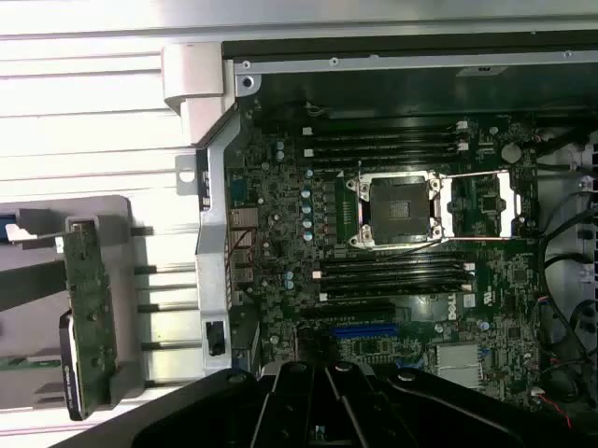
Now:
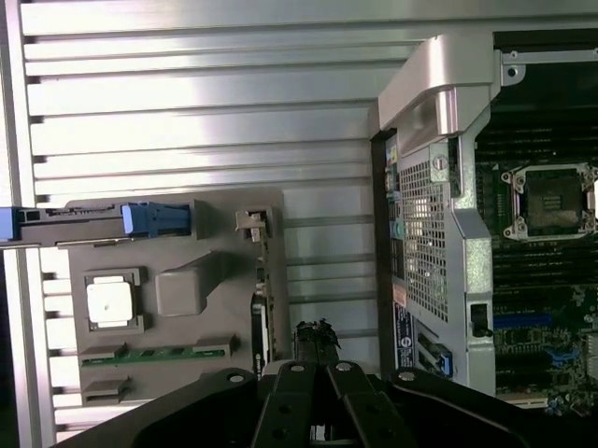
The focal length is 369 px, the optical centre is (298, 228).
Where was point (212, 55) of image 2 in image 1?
[57, 62]
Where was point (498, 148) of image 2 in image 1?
[343, 155]
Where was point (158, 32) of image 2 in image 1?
out of view
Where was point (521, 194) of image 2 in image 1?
[367, 202]
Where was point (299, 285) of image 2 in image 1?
[148, 293]
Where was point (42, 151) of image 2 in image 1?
out of view
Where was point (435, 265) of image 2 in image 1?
hidden
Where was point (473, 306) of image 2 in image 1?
[208, 324]
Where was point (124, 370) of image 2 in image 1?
out of view
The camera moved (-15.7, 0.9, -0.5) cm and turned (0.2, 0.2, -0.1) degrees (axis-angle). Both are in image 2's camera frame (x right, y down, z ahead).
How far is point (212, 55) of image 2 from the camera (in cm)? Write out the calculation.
In image 1: (57, 62)
Lens distortion: small
Corrected for the turn = (57, 62) rotated by (-0.2, -0.2, 0.1) degrees = (56, 63)
Disparity in x = 56 - 212 = -156 px
Pixels from centre = 56 - 298 = -242 px
Depth = (focal length * move right - pixels from centre * move ahead) / disparity = (369 * (-15.7) - (-242) * (-0.5)) / (-156) = (-5793.3 - 121) / (-156) = -5914.3 / (-156) = 37.9 cm
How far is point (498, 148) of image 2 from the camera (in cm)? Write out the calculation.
In image 1: (343, 155)
Lens distortion: small
Corrected for the turn = (343, 155) rotated by (-0.2, -0.2, 0.1) degrees = (342, 156)
Disparity in x = 342 - 498 = -156 px
Pixels from centre = 342 - 298 = 44 px
Depth = (focal length * move right - pixels from centre * move ahead) / disparity = (369 * (-15.7) - 44 * (-0.5)) / (-156) = (-5793.3 - (-22)) / (-156) = -5771.3 / (-156) = 37.0 cm
